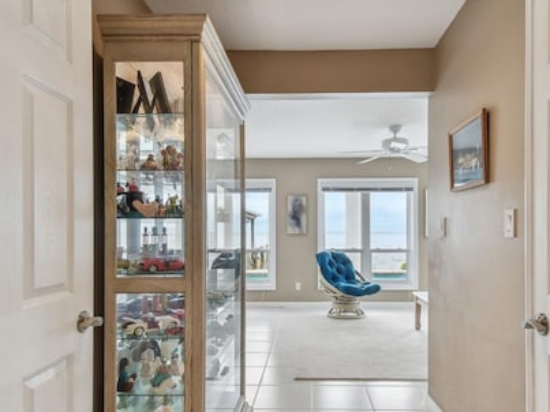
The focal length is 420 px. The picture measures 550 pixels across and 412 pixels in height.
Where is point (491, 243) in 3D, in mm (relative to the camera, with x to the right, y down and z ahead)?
(1025, 178, 1888)

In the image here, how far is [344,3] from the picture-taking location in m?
2.30

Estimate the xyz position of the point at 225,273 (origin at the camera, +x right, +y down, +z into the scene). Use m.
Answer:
(-0.27, 0.39, 2.37)

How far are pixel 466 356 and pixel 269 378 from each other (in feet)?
6.09

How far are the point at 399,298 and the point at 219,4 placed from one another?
5.77m

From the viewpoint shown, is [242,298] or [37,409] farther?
[242,298]

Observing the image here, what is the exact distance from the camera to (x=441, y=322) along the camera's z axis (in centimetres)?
263

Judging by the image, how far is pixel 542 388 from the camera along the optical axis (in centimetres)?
124

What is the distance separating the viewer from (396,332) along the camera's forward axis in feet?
16.6

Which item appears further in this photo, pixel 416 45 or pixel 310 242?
pixel 310 242

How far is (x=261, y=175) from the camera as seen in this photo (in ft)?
23.7

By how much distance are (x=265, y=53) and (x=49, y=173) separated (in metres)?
1.99

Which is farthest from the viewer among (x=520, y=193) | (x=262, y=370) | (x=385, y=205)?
(x=385, y=205)

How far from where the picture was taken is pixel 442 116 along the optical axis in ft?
8.61

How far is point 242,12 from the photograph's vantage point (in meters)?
2.43

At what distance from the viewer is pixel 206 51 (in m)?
1.83

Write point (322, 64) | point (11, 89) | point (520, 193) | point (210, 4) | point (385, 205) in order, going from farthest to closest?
point (385, 205) → point (322, 64) → point (210, 4) → point (520, 193) → point (11, 89)

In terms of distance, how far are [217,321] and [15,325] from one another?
114cm

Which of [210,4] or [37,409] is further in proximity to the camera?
[210,4]

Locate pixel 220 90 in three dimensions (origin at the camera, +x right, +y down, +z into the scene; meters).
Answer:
(-0.27, -0.57, 2.16)

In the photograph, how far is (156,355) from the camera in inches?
69.6

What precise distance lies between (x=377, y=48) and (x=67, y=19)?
202 centimetres

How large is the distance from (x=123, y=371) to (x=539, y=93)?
187 cm
